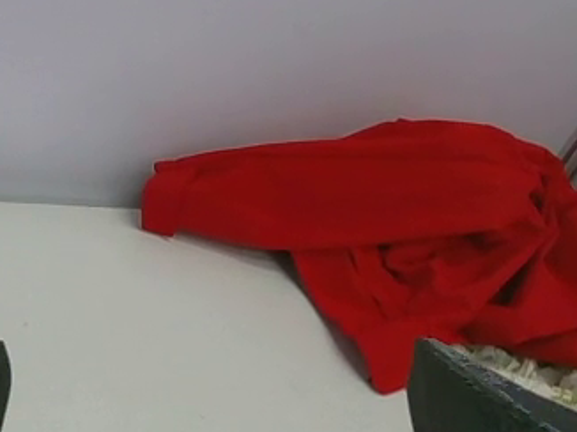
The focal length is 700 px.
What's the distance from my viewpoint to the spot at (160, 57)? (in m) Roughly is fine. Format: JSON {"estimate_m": 0.70}
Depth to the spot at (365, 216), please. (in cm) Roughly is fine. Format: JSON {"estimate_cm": 76}
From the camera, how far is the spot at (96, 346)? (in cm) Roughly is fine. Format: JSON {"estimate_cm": 59}
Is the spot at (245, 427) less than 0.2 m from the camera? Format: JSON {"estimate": false}
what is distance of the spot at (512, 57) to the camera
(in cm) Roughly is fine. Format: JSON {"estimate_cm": 91}
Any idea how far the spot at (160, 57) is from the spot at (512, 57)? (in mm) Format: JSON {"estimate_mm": 451}
